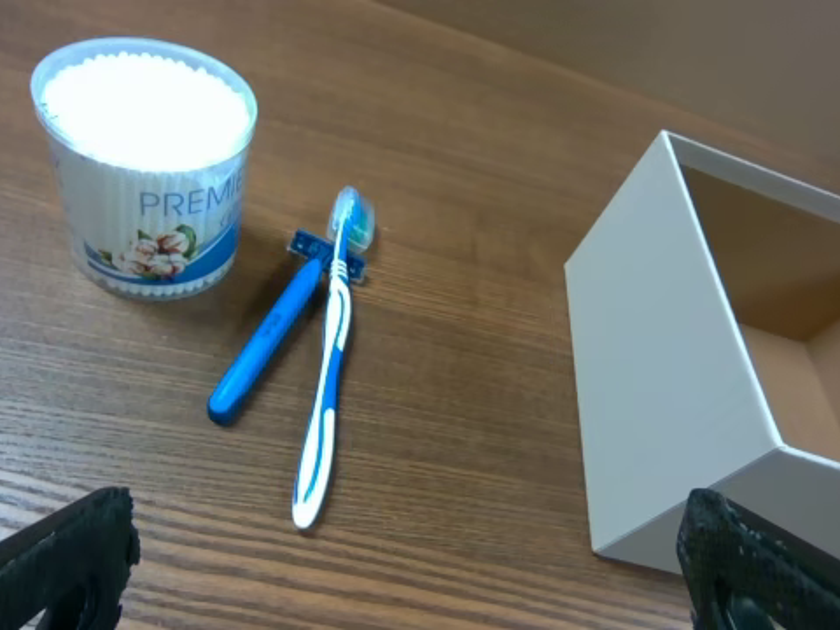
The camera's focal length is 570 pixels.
### Between the round white-lidded jar at column 147, row 111 and the blue-and-white toothbrush at column 352, row 216, which would max() with key set to pixel x return, the round white-lidded jar at column 147, row 111 or the blue-and-white toothbrush at column 352, row 216?
The blue-and-white toothbrush.

### Suppose the wrist-camera picture is spun 180 degrees. Of the round white-lidded jar at column 147, row 111 or the blue-and-white toothbrush at column 352, row 216, which ends up closer to the image's bottom?
The round white-lidded jar.

### Answer true or false: in the wrist camera view, the gripper is to the left of the round white-lidded jar at column 147, row 111.
False.

